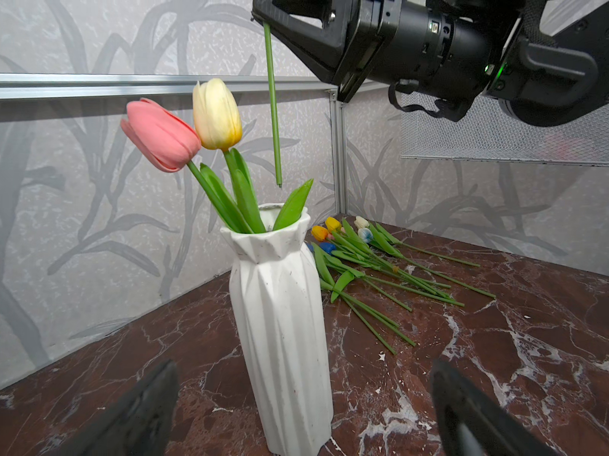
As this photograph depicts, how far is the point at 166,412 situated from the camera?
86 mm

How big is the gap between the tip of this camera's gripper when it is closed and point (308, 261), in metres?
0.122

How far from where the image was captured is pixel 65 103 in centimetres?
40.8

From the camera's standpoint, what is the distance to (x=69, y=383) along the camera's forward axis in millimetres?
383

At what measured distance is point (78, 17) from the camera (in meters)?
0.400

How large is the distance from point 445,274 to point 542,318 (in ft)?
0.510

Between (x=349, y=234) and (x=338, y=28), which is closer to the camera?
(x=338, y=28)

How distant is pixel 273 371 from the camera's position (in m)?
0.219

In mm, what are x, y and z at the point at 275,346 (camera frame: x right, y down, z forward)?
(-23, 90, 208)

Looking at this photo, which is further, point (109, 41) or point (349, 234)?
point (349, 234)

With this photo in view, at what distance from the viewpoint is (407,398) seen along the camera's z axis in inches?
12.31

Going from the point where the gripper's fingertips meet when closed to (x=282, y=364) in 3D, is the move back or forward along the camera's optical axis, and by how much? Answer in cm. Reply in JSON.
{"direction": "forward", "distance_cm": 12.0}

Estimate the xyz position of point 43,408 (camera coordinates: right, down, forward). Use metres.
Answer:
(-0.358, 0.232, 0.350)

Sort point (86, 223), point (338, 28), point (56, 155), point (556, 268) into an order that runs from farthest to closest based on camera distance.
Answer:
point (556, 268), point (86, 223), point (56, 155), point (338, 28)

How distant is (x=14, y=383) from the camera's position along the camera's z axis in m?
0.394

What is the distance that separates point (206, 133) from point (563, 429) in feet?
1.432

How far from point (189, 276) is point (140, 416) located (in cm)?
57.8

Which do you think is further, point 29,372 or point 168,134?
point 29,372

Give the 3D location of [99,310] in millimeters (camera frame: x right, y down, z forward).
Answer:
(-394, 148, 490)

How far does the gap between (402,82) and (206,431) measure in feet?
1.335

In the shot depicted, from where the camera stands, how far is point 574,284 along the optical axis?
456 millimetres

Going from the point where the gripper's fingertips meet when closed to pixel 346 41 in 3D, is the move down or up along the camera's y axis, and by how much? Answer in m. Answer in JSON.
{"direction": "up", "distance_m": 0.183}

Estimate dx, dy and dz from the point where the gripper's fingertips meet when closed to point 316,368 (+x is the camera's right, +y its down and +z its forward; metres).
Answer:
(0.012, 0.070, 0.141)

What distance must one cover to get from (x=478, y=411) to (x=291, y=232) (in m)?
0.137

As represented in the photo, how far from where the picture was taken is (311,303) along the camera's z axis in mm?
214

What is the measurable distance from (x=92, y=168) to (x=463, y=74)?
1.826 feet

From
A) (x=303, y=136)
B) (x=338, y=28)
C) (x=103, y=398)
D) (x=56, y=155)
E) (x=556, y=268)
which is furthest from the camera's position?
(x=303, y=136)
